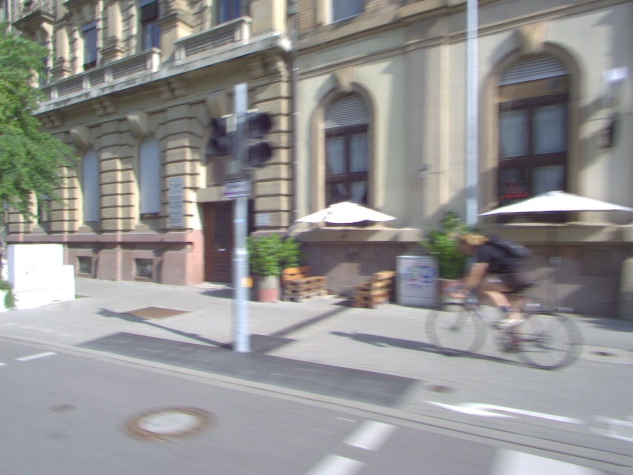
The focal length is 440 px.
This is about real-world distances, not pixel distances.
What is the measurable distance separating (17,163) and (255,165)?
296 inches

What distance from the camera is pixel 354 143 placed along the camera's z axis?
36.8ft

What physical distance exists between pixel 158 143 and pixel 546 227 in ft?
39.1

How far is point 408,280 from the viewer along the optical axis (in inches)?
375

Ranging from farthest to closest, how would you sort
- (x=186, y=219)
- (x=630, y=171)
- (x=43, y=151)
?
(x=186, y=219) → (x=43, y=151) → (x=630, y=171)

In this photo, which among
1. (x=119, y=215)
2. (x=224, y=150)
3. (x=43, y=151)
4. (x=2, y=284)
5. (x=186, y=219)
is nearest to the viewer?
(x=224, y=150)

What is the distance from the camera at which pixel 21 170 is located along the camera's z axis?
11039mm

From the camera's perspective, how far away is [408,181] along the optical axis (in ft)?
33.5

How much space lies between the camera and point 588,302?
8.59m

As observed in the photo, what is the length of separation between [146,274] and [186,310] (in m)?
6.13

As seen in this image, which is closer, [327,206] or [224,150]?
[224,150]

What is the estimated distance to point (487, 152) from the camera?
370 inches

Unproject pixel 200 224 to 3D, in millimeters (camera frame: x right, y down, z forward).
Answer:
(-3724, -409, 13686)

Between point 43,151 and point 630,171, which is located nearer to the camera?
point 630,171

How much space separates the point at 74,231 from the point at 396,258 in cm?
1299

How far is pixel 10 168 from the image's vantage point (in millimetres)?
10138

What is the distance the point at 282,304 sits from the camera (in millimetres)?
9819

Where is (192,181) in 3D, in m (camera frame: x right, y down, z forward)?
(-3.89, -1.70, 13.35)

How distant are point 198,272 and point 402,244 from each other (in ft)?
22.0

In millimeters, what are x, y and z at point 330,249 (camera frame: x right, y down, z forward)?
(342, 290, 11171)

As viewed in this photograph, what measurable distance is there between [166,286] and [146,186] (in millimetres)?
3936

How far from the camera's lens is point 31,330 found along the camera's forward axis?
7.23 meters

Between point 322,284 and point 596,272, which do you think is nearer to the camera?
point 596,272
